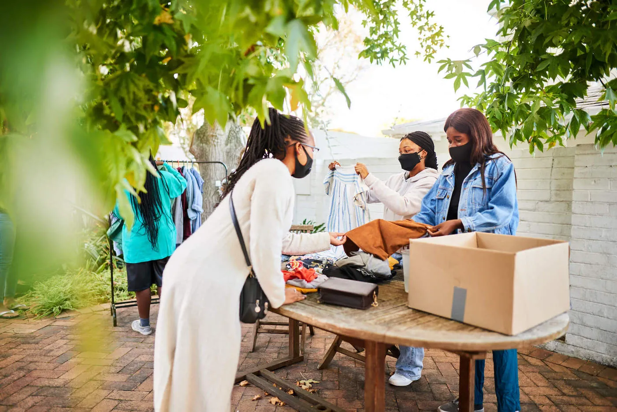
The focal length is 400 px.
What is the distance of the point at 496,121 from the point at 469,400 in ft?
6.52

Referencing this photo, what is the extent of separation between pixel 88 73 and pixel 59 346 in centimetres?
394

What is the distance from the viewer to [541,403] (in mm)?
2748

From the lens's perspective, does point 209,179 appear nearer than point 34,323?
No

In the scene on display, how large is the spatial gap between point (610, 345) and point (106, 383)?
4.03 metres

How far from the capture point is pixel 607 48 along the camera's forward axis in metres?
2.01

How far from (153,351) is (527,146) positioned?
4.37m

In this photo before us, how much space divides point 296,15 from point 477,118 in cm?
179

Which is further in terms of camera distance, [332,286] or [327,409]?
[327,409]

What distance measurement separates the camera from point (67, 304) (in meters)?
4.58

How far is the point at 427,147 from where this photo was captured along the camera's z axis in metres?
3.21

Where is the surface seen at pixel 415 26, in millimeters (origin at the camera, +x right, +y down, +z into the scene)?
(1424, -2383, 5273)

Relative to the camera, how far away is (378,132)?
23875 mm

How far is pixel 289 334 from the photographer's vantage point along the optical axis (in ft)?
10.9

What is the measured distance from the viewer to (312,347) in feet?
12.3

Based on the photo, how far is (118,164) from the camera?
73cm

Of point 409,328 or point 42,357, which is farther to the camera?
point 42,357

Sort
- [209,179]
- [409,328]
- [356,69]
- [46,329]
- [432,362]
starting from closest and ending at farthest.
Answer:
[409,328] < [432,362] < [46,329] < [209,179] < [356,69]

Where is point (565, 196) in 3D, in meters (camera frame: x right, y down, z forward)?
(2.38, -0.08, 3.68)

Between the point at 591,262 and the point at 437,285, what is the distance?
2602 mm

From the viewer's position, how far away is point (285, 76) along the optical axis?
3.38ft

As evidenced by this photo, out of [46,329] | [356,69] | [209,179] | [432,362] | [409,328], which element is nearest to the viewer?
[409,328]

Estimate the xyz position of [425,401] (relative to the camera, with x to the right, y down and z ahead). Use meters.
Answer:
(0.82, 1.38, 2.80)
